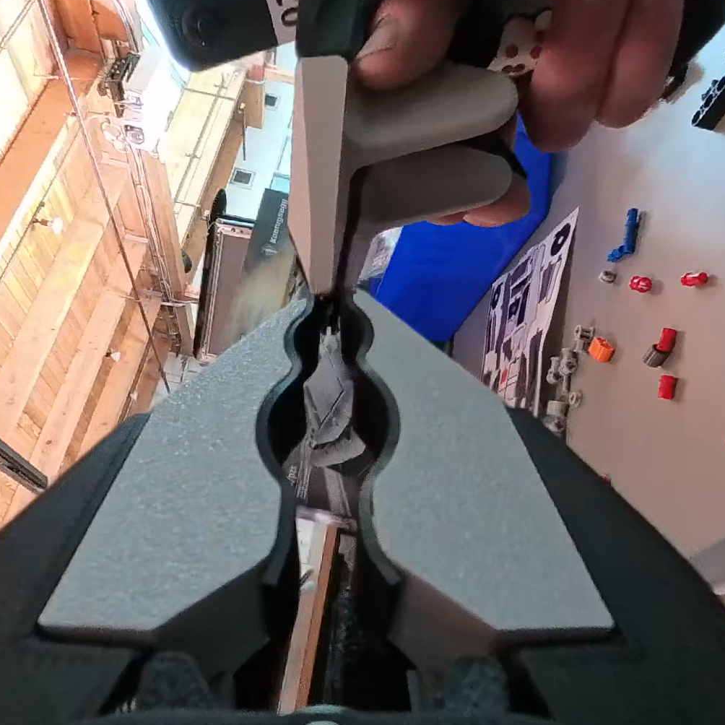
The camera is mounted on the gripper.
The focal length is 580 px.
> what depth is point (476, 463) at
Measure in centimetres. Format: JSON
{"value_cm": 8.6}
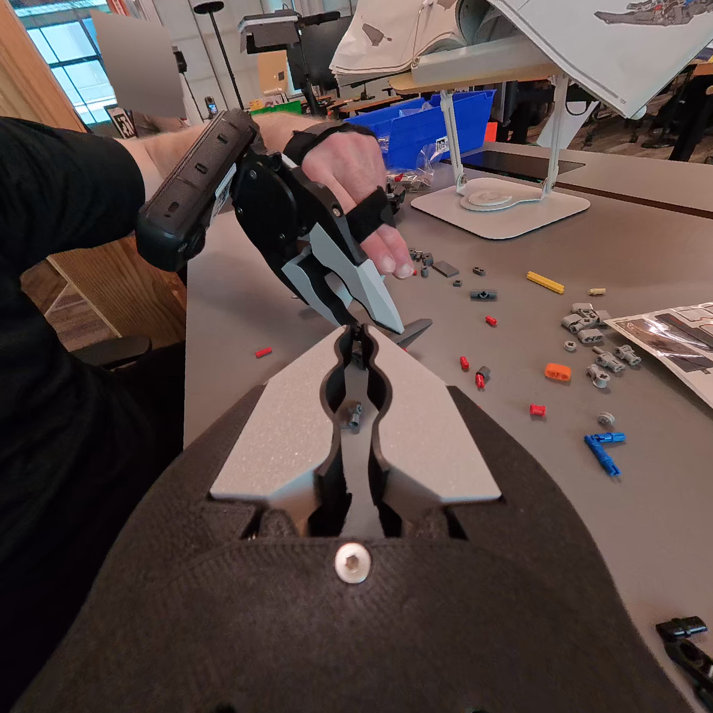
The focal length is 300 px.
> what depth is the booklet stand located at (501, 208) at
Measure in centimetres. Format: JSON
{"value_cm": 43.2}
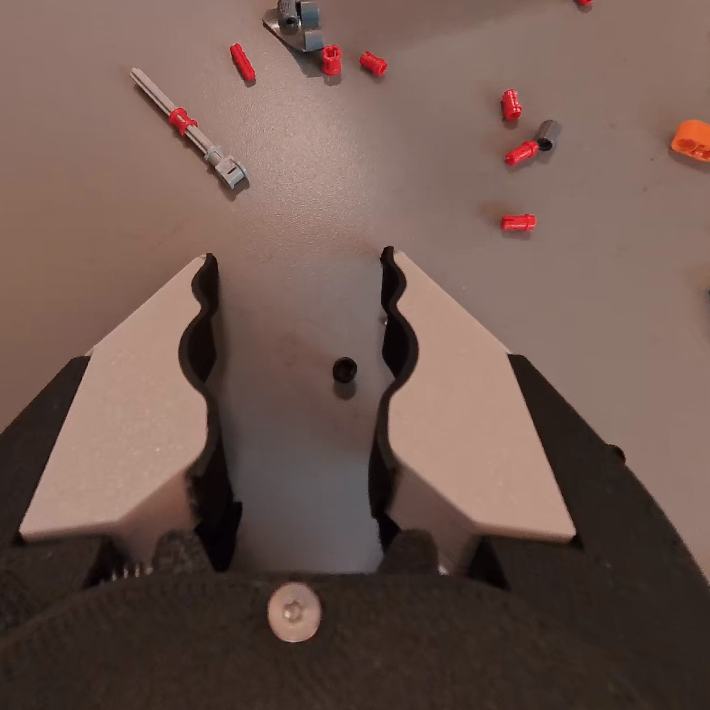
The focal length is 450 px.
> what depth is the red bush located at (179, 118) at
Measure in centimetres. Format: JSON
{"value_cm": 14.7}
